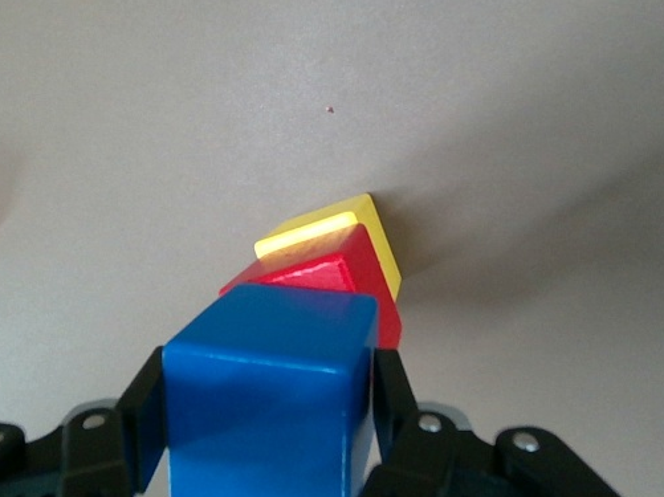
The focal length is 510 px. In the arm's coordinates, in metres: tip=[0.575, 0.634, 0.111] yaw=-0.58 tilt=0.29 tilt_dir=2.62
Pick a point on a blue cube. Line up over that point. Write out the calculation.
Blue cube: at (264, 396)
Spot straight below the gripper: (281, 374)
Offset right in the image ≈ 0.008 m (measured parallel to the ground, though from here the point appears left of the landing spot)
Offset up in the image ≈ 0.012 m (measured parallel to the ground, though from here the point appears below the landing spot)
Image right, in the arm's axes = (cos(yaw), sin(yaw)) = (cos(-0.58), sin(-0.58)) = (0.836, -0.548)
Image up, in the arm's axes = (-sin(yaw), cos(yaw)) = (0.548, 0.836)
Move = offset right * image right + offset up * image up = 0.008 * (0.836, -0.548) + 0.012 * (0.548, 0.836) = (0.013, 0.006) m
New position = tip + move = (0.575, 0.634) + (0.013, 0.006) = (0.588, 0.640) m
Length of the move = sqrt(0.013^2 + 0.006^2) = 0.014 m
Lined up before moving (within 0.02 m)? 0.014 < 0.02, so yes
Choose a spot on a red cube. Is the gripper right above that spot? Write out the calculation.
Red cube: at (332, 273)
Spot straight below the gripper: (281, 374)
Offset right in the image ≈ 0.012 m
Offset up in the image ≈ 0.028 m
Image right, in the arm's axes = (cos(yaw), sin(yaw)) = (cos(-0.58), sin(-0.58)) = (0.836, -0.548)
Image up, in the arm's axes = (-sin(yaw), cos(yaw)) = (0.548, 0.836)
Move = offset right * image right + offset up * image up = 0.012 * (0.836, -0.548) + 0.028 * (0.548, 0.836) = (0.025, 0.017) m
New position = tip + move = (0.575, 0.634) + (0.025, 0.017) = (0.600, 0.651) m
Length of the move = sqrt(0.025^2 + 0.017^2) = 0.030 m
Lined up (within 0.02 m)? 0.030 >= 0.02, so no
